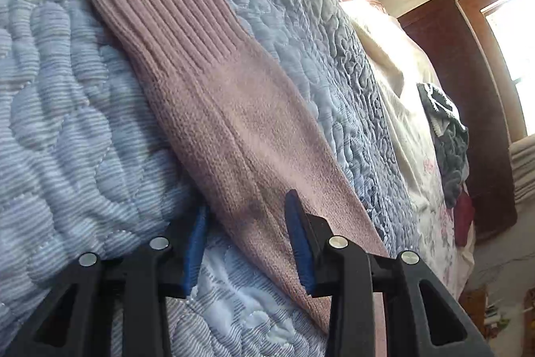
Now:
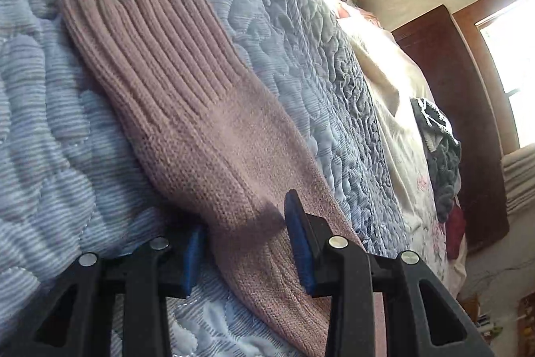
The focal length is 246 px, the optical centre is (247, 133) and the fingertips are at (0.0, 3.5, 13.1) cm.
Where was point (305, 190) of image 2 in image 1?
[307, 149]
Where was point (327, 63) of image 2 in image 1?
[327, 40]
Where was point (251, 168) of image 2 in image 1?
[252, 120]
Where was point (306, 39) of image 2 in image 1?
[306, 16]
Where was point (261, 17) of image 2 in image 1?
out of view
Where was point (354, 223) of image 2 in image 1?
[357, 191]
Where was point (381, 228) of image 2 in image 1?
[386, 201]
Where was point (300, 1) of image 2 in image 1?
out of view
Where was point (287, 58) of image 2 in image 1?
[287, 30]
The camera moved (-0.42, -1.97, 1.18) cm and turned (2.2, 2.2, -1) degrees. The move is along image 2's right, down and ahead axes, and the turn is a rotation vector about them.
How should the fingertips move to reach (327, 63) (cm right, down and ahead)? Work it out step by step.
Match in image 1: (327, 40)
Lens distortion: too large to triangulate
Depth by eye ≈ 27.5 cm
Right of the camera ≈ 9.6 cm
Down from the camera ≈ -8.3 cm
From the fingertips = (right, down, depth) − fingertips = (9.6, -8.3, 27.5) − (0.0, 3.5, 13.1) = (9.6, -11.8, 14.4) cm
Would closing now pinch that exact spot? no
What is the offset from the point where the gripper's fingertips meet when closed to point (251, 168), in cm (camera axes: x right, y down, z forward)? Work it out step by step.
Match in image 1: (252, 120)
Lens distortion: small
With the camera's turn undone = (252, 120) rotated by (-2.2, -2.2, 1) degrees = (243, 129)
Shift in y = 129 − 168 = -39 px
Pixels from centre = 129 − 133 = -4 px
Depth = (focal length × move down − pixels from centre × move ahead) / shift = (246 × (-1.97) − (-4) × 1.18) / (-39) = (-484.62 − (-4.72)) / (-39) = -479.9 / (-39) = 12.3 cm
Right of the camera = (x − centre x) × depth / focal length = (251 − 247) × 12.3 / 246 = 0.2 cm
Down from the camera = (y − centre y) × depth / focal length = (168 − 133) × 12.3 / 246 = 1.8 cm
From the fingertips = (right, down, depth) − fingertips = (0.2, 1.8, 12.3) − (0.0, 3.5, 13.1) = (0.2, -1.7, -0.8) cm
Would closing now pinch that exact spot? no
